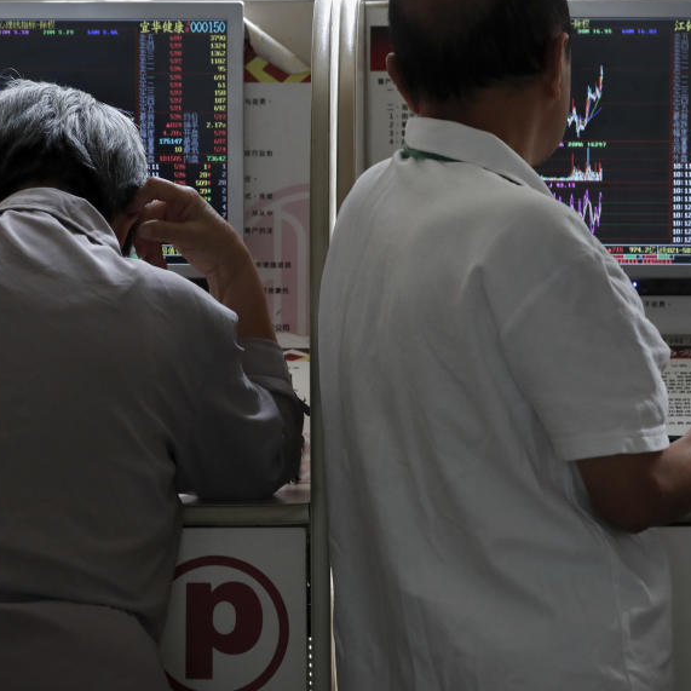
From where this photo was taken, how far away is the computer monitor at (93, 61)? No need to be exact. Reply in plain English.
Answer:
Its depth is about 2.4 m.
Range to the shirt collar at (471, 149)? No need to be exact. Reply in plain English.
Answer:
Its depth is about 1.7 m.
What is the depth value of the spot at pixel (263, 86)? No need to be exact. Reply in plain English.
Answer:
It's about 2.4 m away.
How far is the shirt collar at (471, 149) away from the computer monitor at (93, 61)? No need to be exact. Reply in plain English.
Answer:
I'd say 0.9 m.
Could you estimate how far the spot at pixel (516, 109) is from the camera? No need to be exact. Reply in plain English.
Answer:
About 1.7 m from the camera.
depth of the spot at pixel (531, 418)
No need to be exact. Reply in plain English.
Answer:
1.6 m or so.
